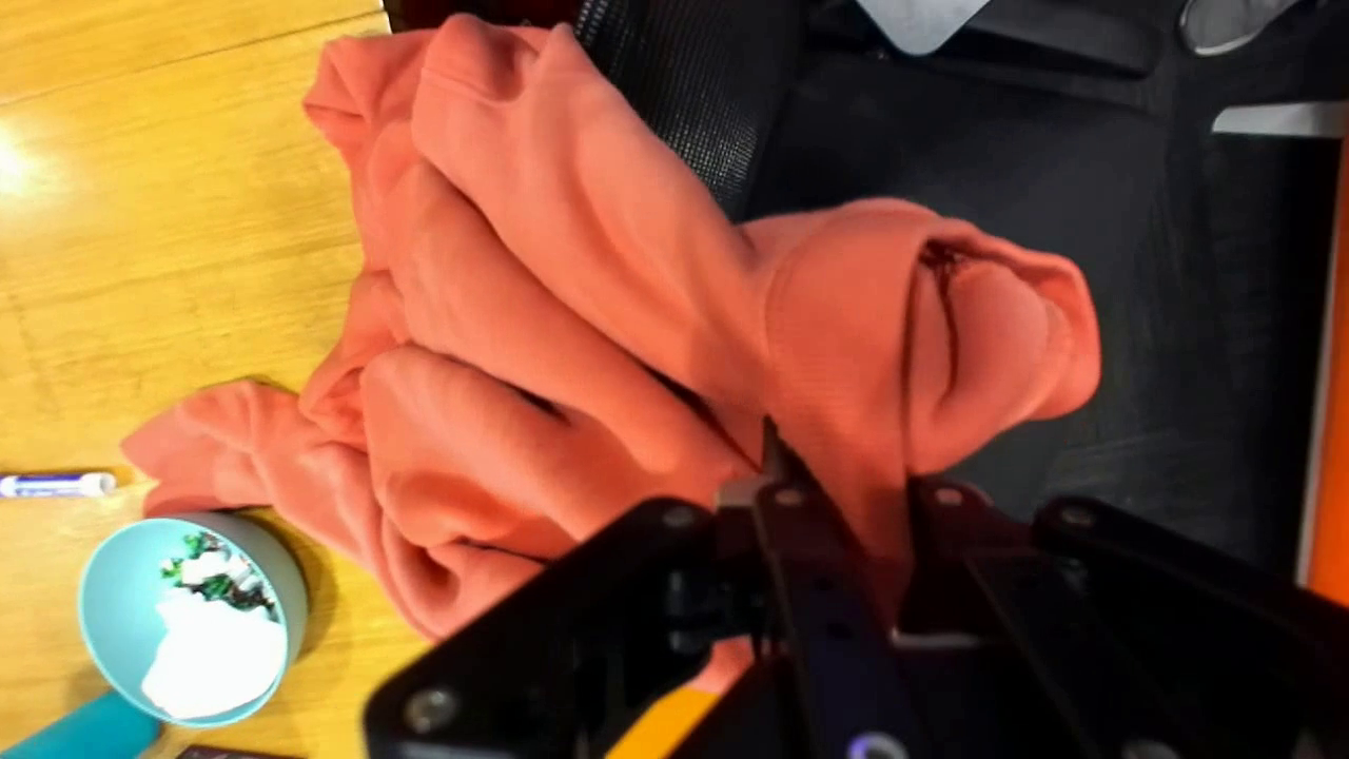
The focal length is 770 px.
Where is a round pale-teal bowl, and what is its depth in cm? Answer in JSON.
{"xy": [119, 601], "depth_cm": 63.6}
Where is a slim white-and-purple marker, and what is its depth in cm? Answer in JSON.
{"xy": [58, 486], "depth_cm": 64.7}
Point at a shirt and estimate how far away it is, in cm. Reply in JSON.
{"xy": [590, 317], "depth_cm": 18.0}
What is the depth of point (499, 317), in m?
0.188
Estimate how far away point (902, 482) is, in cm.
13.3
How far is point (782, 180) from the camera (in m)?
0.819
